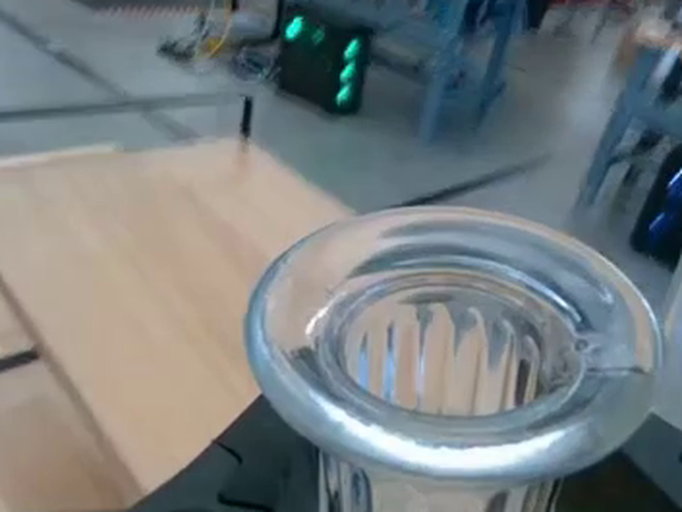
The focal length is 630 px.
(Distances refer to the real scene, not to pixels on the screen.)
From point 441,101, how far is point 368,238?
318.1 centimetres

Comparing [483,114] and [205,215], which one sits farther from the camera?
[483,114]

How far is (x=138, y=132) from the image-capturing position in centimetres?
279.7

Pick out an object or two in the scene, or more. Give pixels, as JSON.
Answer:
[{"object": "clear vase", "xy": [453, 377]}]

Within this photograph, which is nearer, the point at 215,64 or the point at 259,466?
the point at 259,466

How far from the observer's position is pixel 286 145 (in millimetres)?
2900

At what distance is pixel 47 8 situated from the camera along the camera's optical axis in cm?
418.3

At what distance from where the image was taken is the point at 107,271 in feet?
1.010

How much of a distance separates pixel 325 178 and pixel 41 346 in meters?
2.425

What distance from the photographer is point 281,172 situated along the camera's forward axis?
0.430 meters

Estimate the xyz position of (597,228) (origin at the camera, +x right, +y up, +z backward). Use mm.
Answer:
(1112, 116, -2656)

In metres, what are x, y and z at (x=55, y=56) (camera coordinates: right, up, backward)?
(-1.515, 1.054, -3.436)

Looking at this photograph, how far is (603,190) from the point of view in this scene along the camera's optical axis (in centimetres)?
301.3

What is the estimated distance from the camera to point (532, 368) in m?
0.089

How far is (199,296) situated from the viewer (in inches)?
11.86

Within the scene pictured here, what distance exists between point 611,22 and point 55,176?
5089 millimetres

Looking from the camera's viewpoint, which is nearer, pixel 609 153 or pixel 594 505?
pixel 594 505

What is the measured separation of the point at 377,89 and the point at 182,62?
1121mm
